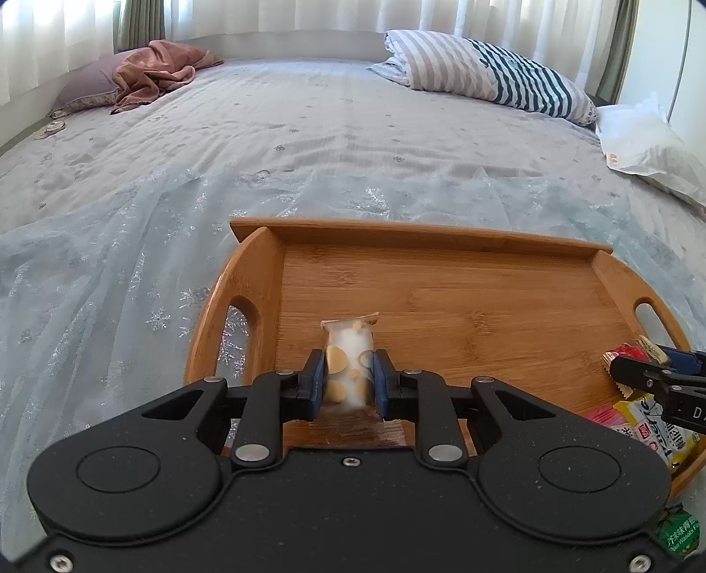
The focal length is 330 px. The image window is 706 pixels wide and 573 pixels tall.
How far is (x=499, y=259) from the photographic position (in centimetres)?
25.8

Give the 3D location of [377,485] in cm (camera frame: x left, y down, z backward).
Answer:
(-0.5, 3.8, -5.2)

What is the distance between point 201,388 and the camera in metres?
0.086

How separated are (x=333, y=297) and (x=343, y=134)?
0.321m

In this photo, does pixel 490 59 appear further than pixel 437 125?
Yes

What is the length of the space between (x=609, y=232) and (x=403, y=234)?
0.294 meters

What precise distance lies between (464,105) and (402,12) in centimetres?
72.8

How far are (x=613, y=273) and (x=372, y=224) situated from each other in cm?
24.4

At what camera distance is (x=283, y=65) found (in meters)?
0.991

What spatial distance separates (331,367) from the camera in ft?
0.469

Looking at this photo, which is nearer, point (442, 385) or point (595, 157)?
point (442, 385)

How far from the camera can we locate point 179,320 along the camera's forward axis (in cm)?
18.5

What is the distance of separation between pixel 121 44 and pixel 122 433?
150.7 cm

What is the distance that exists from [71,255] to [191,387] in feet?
0.755

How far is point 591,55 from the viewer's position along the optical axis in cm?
105.6

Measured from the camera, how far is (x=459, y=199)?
0.333 metres

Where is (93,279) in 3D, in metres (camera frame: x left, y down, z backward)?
(0.190, 0.001, -0.187)

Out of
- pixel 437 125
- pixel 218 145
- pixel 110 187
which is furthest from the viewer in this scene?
pixel 437 125

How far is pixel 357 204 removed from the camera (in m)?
0.301

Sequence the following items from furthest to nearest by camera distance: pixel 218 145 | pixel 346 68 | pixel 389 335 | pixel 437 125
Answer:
pixel 346 68 > pixel 437 125 > pixel 218 145 > pixel 389 335

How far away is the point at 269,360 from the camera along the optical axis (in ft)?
0.554

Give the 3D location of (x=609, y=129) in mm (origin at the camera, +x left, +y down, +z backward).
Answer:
(-995, -578, -892)
